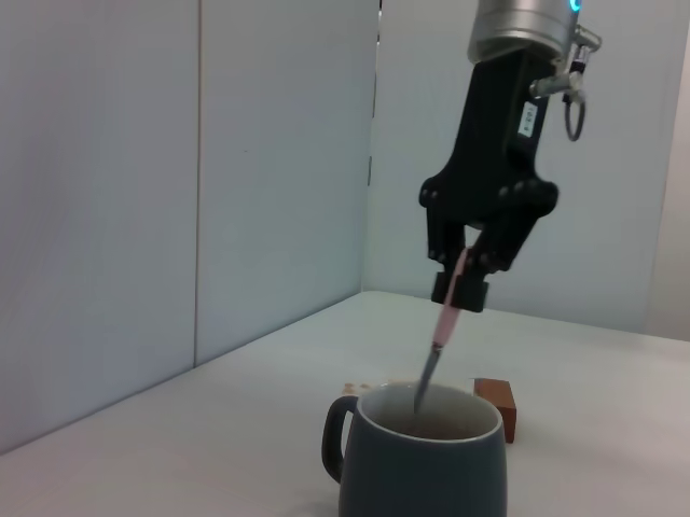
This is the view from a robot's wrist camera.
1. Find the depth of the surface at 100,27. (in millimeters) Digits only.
495
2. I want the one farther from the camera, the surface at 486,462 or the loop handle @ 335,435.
loop handle @ 335,435
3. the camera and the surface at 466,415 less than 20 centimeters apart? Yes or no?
No
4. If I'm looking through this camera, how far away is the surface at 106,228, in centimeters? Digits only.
52.4
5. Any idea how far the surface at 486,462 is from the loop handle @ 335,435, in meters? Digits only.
0.115
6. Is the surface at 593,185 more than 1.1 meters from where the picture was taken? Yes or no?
No
